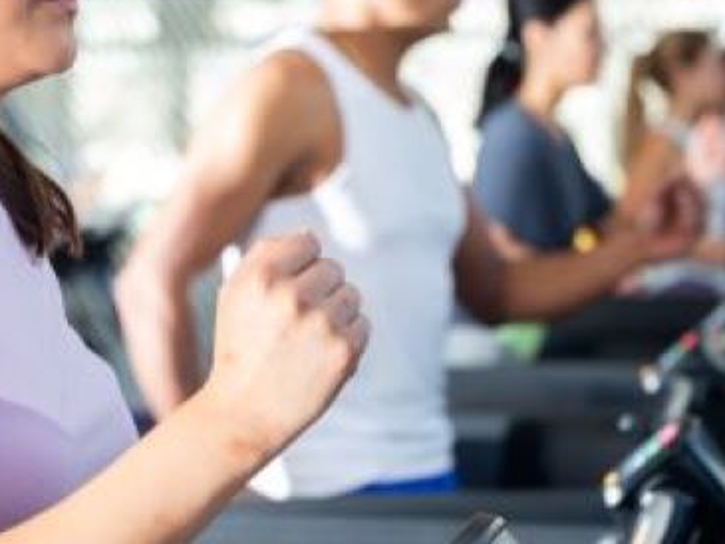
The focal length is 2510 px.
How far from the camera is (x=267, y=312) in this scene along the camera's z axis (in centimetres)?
111

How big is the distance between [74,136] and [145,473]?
11490mm

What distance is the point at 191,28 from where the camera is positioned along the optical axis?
40.4ft

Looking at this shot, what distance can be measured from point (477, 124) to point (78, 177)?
6.89 meters

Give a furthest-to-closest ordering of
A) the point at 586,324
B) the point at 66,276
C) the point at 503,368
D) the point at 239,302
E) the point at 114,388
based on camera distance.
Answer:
the point at 66,276 → the point at 586,324 → the point at 503,368 → the point at 114,388 → the point at 239,302

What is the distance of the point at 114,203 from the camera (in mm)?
12222

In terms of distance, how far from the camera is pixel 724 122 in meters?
6.43

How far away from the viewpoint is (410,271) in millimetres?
2976

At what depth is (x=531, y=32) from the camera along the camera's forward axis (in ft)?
17.2

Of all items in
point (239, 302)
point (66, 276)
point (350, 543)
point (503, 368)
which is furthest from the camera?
point (66, 276)

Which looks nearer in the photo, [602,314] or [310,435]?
[310,435]

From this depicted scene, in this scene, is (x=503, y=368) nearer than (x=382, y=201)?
No

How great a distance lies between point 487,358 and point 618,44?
270 inches

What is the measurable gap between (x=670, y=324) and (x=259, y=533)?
3311mm

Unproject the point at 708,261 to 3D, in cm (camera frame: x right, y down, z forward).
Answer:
(84, -3, 613)

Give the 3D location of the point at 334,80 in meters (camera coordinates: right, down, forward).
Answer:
(-0.03, -0.23, 2.96)

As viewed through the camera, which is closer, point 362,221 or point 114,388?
point 114,388

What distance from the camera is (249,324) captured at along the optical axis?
111cm

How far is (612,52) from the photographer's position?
39.1 ft

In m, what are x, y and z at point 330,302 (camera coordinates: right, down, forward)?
(-0.01, 0.01, 1.12)

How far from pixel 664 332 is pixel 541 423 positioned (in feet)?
5.65

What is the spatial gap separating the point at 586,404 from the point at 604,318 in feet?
4.47

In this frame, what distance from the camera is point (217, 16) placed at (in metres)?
12.3
